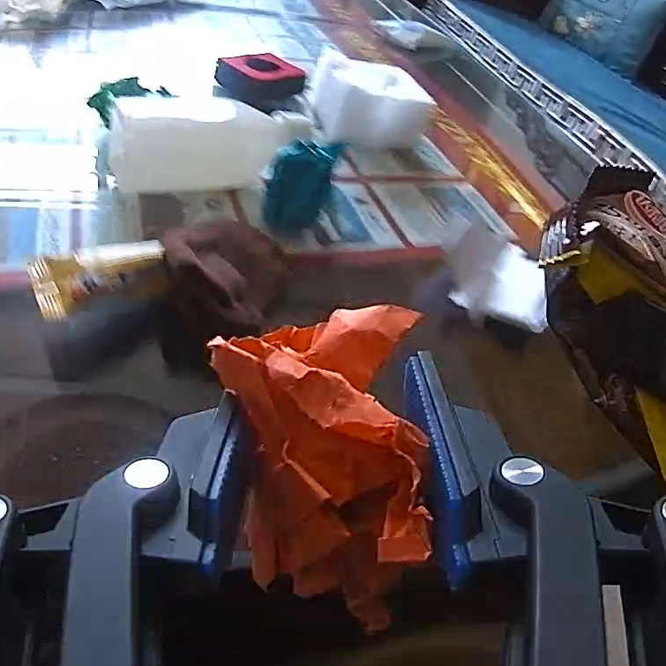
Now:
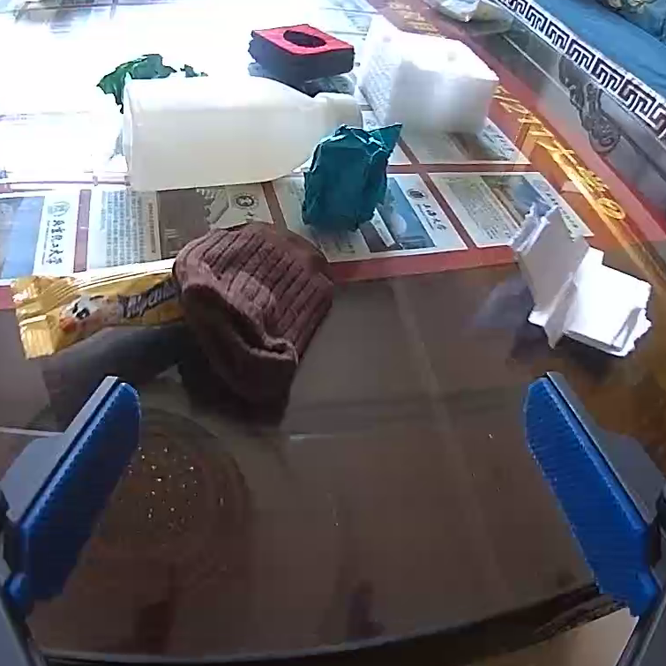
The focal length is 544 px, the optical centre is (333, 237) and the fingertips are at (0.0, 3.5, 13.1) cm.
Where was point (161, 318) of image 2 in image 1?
[151, 292]
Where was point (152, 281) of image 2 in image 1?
[145, 262]
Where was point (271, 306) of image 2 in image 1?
[241, 285]
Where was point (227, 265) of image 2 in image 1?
[205, 250]
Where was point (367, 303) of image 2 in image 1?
[317, 286]
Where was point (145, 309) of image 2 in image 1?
[139, 284]
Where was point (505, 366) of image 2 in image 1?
[433, 340]
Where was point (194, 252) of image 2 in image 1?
[179, 239]
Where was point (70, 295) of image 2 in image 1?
[79, 272]
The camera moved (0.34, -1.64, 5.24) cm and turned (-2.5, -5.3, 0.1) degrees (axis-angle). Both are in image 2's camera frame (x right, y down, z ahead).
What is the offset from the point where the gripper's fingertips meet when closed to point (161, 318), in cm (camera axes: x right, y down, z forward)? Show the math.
Match in image 1: (151, 292)
Lens distortion: small
With the camera's turn undone = (151, 292) rotated by (2.5, 5.3, -0.1) degrees = (206, 267)
Shift in y = 267 - 318 = -51 px
Pixels from centre = 267 - 237 = 30 px
Depth = (focal length * move down - pixels from centre * move ahead) / shift = (544 * (-1.64) - 30 * 5.24) / (-51) = (-892.16 - 157.2) / (-51) = -1049.36 / (-51) = 20.6 cm
Right of the camera ≈ -6.8 cm
Down from the camera ≈ 3.2 cm
Offset = (right, down, depth) - fingertips = (-6.8, 3.2, 20.6) - (0.0, 3.5, 13.1) = (-6.8, -0.3, 7.5) cm
Between the fingers? no
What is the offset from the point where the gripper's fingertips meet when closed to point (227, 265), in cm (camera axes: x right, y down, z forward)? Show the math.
Match in image 1: (205, 250)
Lens distortion: small
With the camera's turn undone = (205, 250) rotated by (2.5, 5.3, -0.1) degrees = (257, 226)
Shift in y = 226 - 265 = -39 px
Pixels from centre = 226 - 237 = -11 px
Depth = (focal length * move down - pixels from centre * move ahead) / shift = (544 * (-1.64) - (-11) * 5.24) / (-39) = (-892.16 - (-57.64)) / (-39) = -834.52 / (-39) = 21.4 cm
Right of the camera = (x - centre x) * depth / focal length = (227 - 333) * 21.4 / 544 = -4.2 cm
Down from the camera = (y - centre y) * depth / focal length = (265 - 237) * 21.4 / 544 = 1.1 cm
Offset = (right, down, depth) - fingertips = (-4.2, 1.1, 21.4) - (0.0, 3.5, 13.1) = (-4.2, -2.4, 8.3) cm
Between the fingers? no
